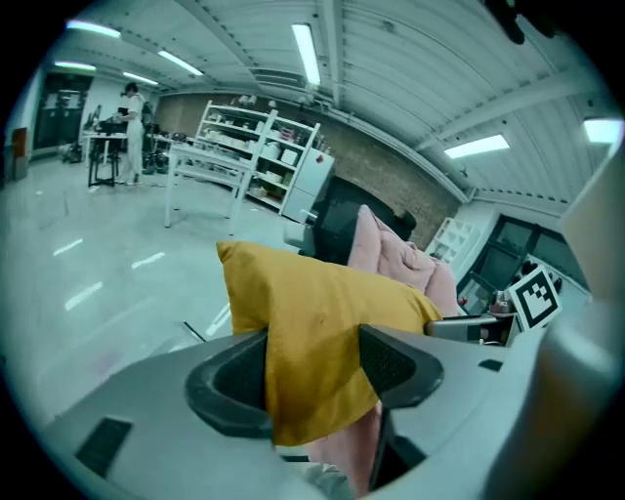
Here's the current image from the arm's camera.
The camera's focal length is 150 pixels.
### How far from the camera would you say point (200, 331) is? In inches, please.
24.3 inches

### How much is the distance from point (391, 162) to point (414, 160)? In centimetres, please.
51.3 centimetres

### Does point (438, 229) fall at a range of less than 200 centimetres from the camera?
no

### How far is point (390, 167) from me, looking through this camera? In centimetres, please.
281.4 centimetres

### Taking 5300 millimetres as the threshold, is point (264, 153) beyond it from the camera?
no

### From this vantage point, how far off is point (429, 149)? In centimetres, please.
223.6 centimetres

